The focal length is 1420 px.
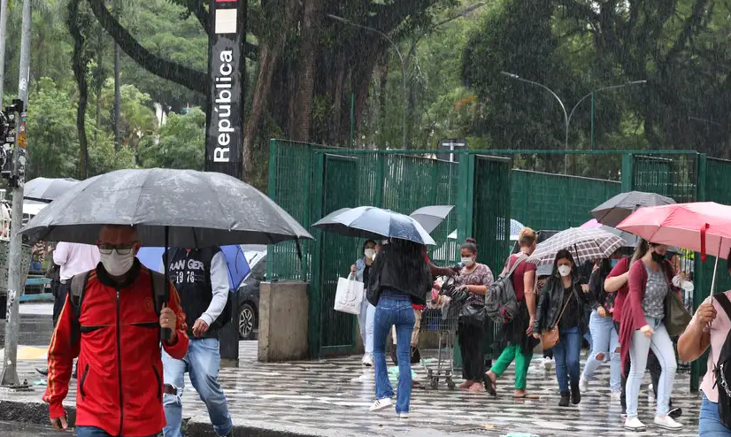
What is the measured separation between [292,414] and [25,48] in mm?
4992

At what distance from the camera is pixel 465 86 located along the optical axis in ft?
161

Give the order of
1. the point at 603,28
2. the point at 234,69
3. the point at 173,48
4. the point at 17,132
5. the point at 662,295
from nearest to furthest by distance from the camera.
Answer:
the point at 662,295
the point at 17,132
the point at 234,69
the point at 603,28
the point at 173,48

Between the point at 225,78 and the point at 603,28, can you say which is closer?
the point at 225,78

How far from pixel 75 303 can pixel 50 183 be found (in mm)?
18034

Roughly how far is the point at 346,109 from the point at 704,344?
27.0 metres

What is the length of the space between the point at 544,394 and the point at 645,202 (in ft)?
7.50

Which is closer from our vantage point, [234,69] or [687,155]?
[687,155]

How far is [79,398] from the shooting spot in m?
5.93

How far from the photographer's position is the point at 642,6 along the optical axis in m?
42.3

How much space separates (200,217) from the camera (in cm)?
603

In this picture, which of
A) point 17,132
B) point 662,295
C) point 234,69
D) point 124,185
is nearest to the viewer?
point 124,185

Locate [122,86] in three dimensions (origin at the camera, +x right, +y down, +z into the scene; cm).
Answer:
(-1290, -703, 7525)

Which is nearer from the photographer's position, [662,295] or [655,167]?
[662,295]

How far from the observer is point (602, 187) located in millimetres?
25428

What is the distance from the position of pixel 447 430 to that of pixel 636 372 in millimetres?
1794

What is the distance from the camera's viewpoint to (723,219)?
634 cm

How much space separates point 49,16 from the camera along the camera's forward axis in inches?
2352

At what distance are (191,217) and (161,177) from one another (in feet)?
0.99

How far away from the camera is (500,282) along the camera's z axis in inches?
567

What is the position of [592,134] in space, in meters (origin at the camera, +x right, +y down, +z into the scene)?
(6.45, -2.38, 40.73)

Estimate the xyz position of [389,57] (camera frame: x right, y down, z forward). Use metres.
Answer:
(0.78, -5.18, 46.04)

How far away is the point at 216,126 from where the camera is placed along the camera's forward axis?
21438mm
